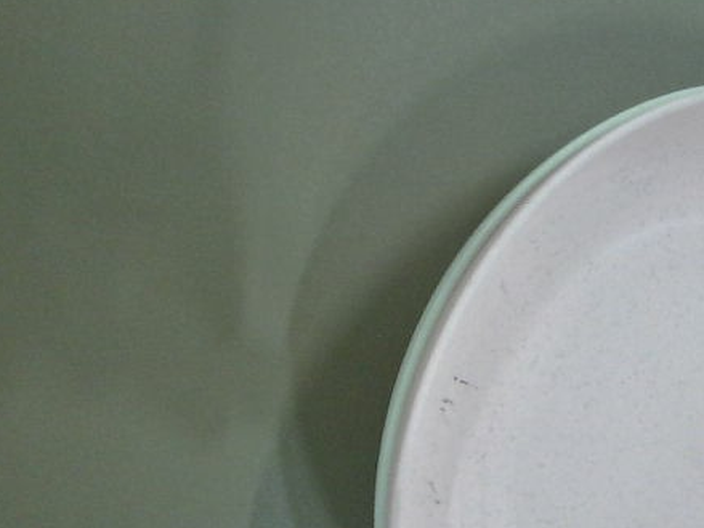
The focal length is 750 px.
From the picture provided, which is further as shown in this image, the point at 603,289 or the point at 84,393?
the point at 603,289

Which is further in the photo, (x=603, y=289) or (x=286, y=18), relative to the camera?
(x=603, y=289)

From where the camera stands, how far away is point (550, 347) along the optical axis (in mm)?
213

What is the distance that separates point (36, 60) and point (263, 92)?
5.5 centimetres

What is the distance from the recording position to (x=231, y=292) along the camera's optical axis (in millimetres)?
199

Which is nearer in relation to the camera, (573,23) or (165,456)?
(165,456)

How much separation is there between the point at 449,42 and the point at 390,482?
4.75 inches

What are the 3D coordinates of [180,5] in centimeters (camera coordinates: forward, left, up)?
(18.7, 4.3, 6.5)

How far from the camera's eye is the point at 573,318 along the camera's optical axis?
21.4cm

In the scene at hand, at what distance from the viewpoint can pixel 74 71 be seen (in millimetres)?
182

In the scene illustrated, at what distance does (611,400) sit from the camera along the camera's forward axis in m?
0.22

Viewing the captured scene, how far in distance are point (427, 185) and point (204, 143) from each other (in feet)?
0.21

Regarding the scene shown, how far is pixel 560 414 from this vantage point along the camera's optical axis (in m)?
0.22

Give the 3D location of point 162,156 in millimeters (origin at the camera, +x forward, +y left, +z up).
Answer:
(190, 48, 27)

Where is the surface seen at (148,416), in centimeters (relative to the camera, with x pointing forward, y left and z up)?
(19.6, 5.2, -3.9)

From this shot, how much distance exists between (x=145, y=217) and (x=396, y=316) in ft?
0.24

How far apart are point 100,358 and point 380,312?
75mm

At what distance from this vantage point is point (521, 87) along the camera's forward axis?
21.8 centimetres

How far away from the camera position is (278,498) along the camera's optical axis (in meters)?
0.21

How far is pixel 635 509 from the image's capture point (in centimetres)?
22.8

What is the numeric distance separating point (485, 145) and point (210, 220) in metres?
0.08
